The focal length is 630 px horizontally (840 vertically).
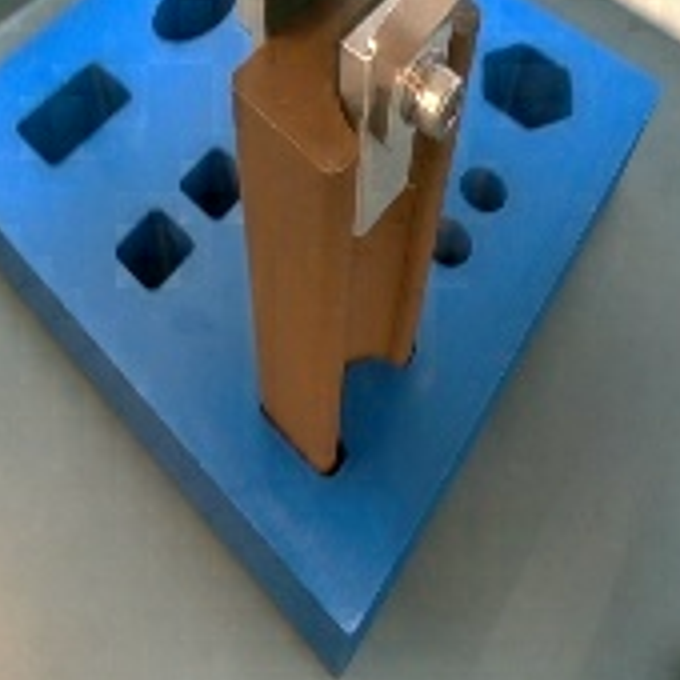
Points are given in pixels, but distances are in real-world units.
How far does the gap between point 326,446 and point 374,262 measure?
4.7 cm

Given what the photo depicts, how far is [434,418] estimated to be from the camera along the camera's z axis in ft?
0.678

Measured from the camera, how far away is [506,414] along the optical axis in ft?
0.893

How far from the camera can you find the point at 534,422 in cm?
27.2

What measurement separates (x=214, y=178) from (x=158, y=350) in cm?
7.4

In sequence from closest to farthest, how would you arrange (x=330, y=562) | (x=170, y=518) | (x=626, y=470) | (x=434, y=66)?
(x=434, y=66), (x=330, y=562), (x=170, y=518), (x=626, y=470)

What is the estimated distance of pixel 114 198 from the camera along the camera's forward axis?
0.233 m

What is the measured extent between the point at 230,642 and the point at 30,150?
166 mm

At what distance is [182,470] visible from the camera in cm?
21.9

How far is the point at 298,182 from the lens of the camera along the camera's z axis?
0.122 m

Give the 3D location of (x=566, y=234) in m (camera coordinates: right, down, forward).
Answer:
(0.086, -0.031, 0.243)

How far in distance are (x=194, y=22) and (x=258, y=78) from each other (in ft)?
0.714

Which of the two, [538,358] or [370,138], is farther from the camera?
[538,358]

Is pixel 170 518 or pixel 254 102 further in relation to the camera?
pixel 170 518

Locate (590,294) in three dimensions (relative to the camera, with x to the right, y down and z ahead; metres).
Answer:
(0.117, -0.017, 0.301)

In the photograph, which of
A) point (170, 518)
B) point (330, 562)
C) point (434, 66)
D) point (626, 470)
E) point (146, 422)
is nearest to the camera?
point (434, 66)

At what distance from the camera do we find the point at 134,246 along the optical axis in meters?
0.234

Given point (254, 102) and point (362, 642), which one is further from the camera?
point (362, 642)

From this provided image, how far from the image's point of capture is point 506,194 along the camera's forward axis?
0.818ft

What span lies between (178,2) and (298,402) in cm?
19.9

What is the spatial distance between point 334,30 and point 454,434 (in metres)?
0.113

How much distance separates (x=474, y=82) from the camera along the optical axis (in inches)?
10.86

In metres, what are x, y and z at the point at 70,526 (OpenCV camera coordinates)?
(-0.105, 0.054, 0.238)
